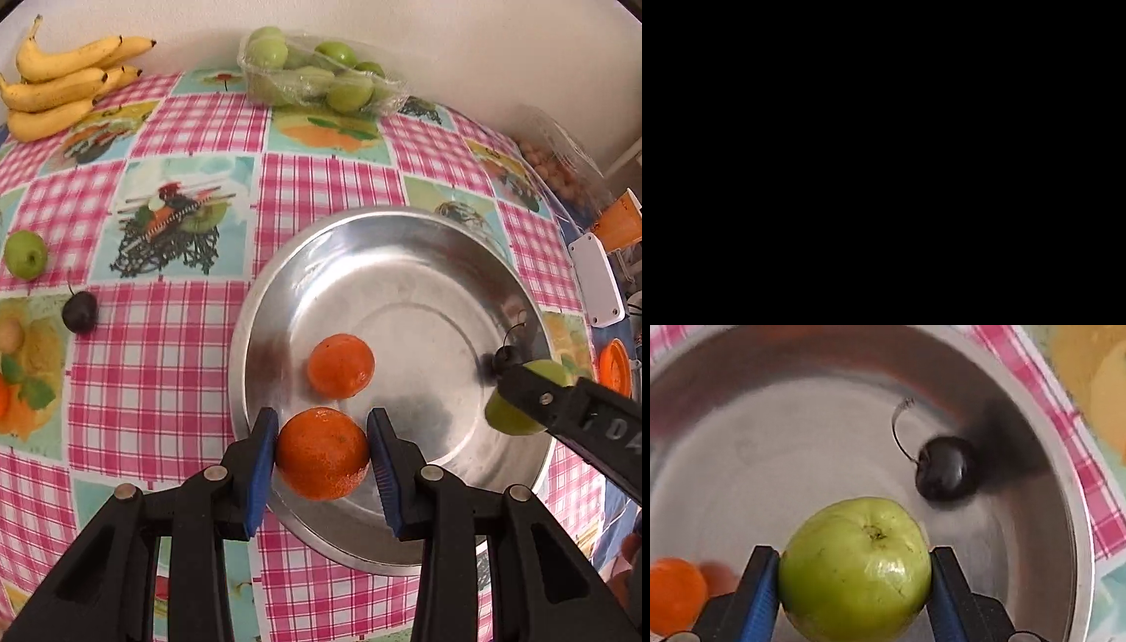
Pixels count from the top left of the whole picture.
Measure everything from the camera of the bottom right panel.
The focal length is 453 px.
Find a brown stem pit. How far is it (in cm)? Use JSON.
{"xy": [856, 574], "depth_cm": 9.8}
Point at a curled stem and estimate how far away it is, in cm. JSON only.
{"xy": [895, 428], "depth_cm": 20.1}
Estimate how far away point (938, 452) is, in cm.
17.4
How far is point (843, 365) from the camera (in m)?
0.21
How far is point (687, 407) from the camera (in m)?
0.22
